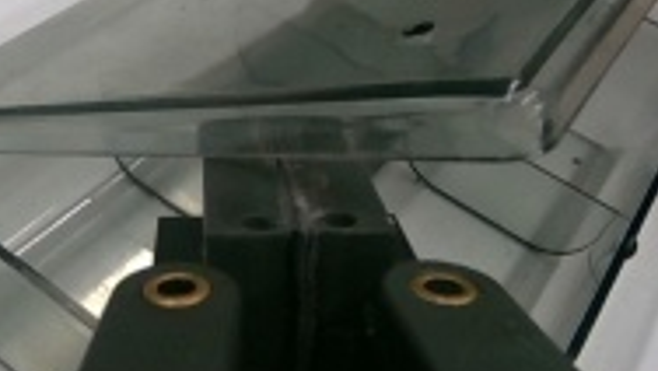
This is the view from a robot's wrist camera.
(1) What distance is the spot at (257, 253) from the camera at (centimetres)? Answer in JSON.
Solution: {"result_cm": 8}
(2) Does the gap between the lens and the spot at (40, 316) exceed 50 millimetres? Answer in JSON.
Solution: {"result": true}
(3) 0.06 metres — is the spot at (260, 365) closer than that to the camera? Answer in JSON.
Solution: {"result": false}
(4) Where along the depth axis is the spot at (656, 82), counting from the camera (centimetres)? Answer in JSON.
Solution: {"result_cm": 25}
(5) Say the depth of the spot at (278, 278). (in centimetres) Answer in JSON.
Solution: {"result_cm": 9}
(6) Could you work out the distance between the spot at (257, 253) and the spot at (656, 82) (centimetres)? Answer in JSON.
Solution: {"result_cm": 20}
